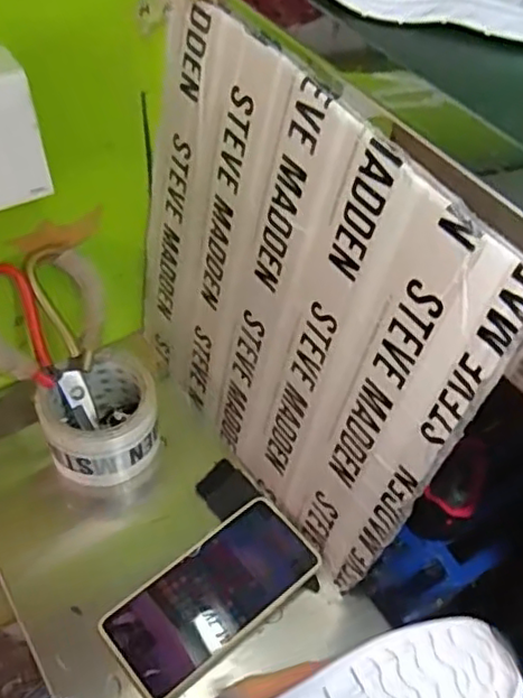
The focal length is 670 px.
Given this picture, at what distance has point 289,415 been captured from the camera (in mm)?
512

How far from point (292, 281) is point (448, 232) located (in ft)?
0.465

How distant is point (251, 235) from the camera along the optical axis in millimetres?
481

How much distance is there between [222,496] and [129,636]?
0.142m

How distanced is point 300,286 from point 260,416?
0.465ft

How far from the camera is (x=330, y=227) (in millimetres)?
406

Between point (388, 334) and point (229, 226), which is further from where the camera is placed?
point (229, 226)

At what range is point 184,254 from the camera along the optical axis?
0.570 m

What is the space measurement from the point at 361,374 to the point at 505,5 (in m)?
0.257

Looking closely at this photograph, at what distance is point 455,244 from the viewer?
337 millimetres

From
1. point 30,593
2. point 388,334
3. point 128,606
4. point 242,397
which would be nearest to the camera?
point 388,334

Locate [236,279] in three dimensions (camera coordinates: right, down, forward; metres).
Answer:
(-0.018, -0.052, 0.514)

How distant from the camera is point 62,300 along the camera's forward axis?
601 mm

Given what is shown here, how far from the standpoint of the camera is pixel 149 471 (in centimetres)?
59.7

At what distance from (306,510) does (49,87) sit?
36.5cm

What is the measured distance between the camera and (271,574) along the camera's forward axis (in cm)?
51.8

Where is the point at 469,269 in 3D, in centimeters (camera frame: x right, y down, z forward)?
(10.4, -3.9, 33.3)

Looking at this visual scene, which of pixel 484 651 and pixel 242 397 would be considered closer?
pixel 484 651

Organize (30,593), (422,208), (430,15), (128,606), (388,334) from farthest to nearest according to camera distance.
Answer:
(30,593), (128,606), (430,15), (388,334), (422,208)

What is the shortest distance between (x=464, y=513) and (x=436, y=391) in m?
0.232

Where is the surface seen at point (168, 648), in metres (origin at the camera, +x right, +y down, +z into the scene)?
(-0.068, 0.221, 0.480)

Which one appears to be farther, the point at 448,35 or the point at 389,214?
the point at 448,35

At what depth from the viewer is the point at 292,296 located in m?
0.462
